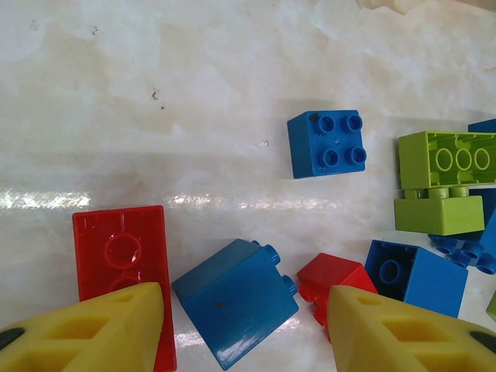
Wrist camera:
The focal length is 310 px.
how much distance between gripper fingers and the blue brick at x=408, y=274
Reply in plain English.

The gap between the jaw tips and the blue brick at x=408, y=274 is about 102 mm.

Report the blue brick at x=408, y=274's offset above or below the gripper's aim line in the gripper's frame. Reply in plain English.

The TCP, moving up or down in the gripper's frame to center on the blue brick at x=408, y=274, needs to go 34 mm down.

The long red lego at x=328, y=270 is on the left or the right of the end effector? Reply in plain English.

The side of the gripper that the long red lego at x=328, y=270 is on is the right.

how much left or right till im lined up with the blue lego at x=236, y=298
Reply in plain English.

The left/right gap between the gripper fingers and the blue lego at x=236, y=298 measures 3 mm to the left.

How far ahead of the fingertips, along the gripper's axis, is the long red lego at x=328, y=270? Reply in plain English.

For the fingertips to be even with the long red lego at x=328, y=270, the arm must advance 45 mm.

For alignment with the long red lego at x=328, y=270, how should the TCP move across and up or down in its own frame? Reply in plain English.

Aligning the claw with the long red lego at x=328, y=270 in gripper coordinates takes 40 mm to the right and 28 mm down.

